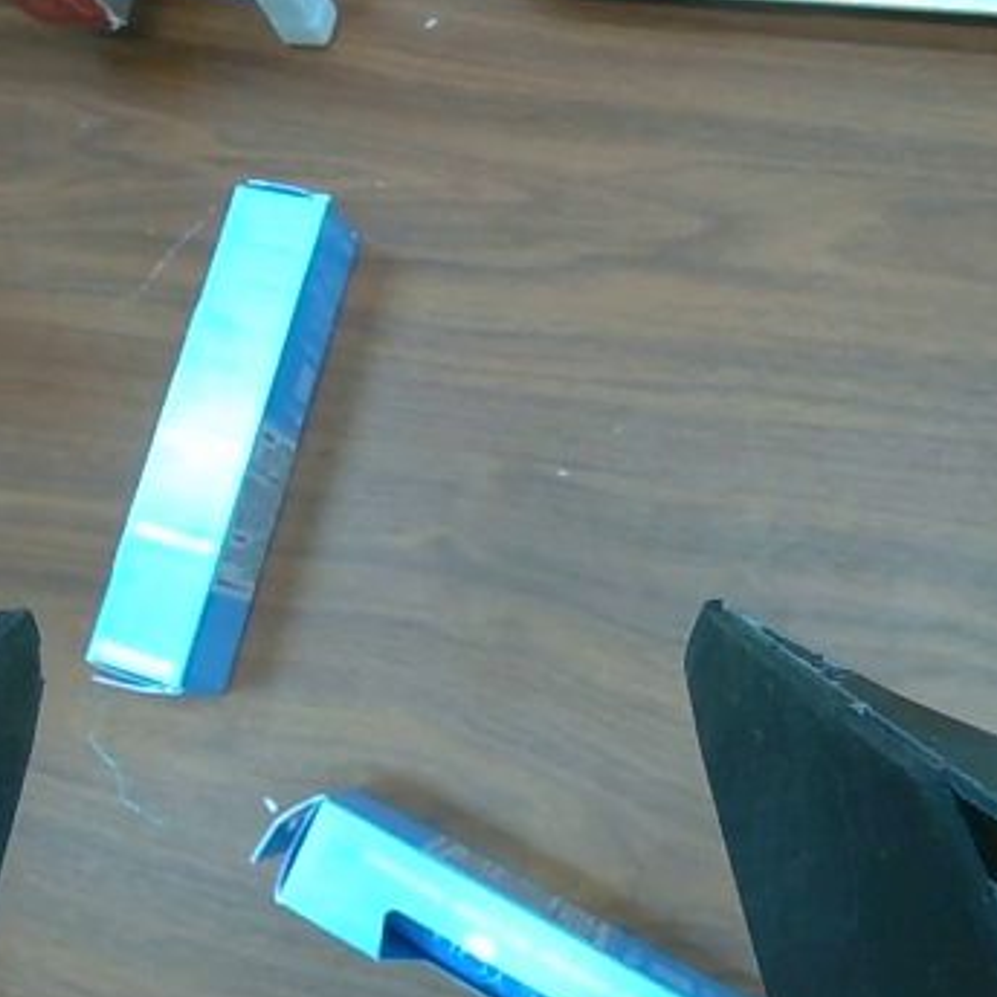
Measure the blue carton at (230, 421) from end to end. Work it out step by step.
True span ~ 16.0 cm
Edge pixels: (150, 690), (299, 190)
Span in the image = sqrt((299 - 150)**2 + (690 - 190)**2) = 522 px
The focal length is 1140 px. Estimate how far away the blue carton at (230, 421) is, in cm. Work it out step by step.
Depth = focal length * true span / span in the image = 1140 * 16.0 / 522 = 34.9 cm
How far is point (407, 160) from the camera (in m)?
0.389
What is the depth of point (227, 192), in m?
0.405
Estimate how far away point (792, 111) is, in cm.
35.7
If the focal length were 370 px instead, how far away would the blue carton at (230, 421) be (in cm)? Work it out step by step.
Depth = focal length * true span / span in the image = 370 * 16.0 / 522 = 11.3 cm
